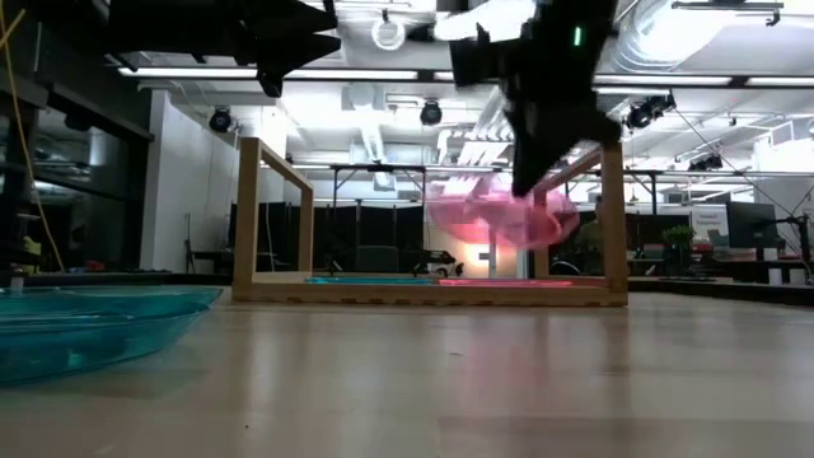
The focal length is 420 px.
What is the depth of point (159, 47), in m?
0.407
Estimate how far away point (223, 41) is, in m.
0.392
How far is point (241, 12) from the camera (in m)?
0.381
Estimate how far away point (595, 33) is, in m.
0.289
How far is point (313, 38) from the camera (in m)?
0.432
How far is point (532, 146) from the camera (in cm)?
34.3
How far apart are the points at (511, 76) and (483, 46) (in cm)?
3.8
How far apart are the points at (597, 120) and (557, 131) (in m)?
0.023
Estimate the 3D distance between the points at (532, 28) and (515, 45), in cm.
1.6
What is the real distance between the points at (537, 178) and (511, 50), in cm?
11.2
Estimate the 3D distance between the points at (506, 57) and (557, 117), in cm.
6.9
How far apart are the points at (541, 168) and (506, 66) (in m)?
0.098
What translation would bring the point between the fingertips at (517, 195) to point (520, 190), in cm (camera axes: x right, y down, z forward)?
0.1, -0.4, -0.9
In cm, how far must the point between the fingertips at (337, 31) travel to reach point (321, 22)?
2.6
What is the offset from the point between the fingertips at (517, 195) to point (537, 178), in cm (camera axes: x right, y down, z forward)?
1.2, -1.3, -2.0
